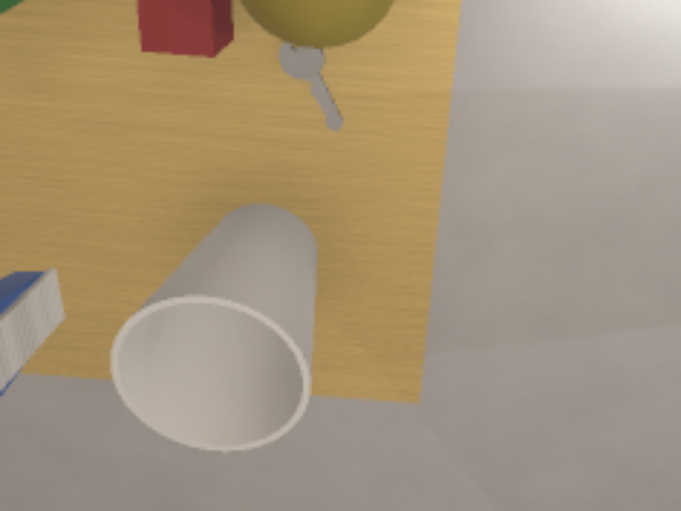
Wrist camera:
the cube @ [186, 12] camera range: 26cm.
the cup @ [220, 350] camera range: 33cm.
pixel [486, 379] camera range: 39cm.
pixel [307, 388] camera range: 27cm.
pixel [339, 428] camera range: 42cm.
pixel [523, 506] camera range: 44cm.
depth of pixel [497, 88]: 29cm.
